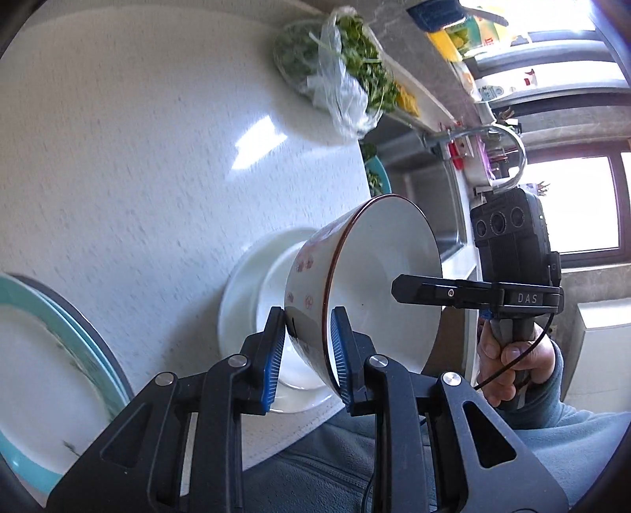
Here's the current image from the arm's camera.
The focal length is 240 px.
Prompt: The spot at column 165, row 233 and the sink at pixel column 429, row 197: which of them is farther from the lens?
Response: sink at pixel column 429, row 197

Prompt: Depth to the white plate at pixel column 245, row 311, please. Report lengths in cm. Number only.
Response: 22.2

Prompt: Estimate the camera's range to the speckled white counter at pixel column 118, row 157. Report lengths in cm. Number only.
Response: 15.1

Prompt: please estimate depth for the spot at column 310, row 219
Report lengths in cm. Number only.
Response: 29.4

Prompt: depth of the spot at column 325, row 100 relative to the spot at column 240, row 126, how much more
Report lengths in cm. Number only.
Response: 4.2

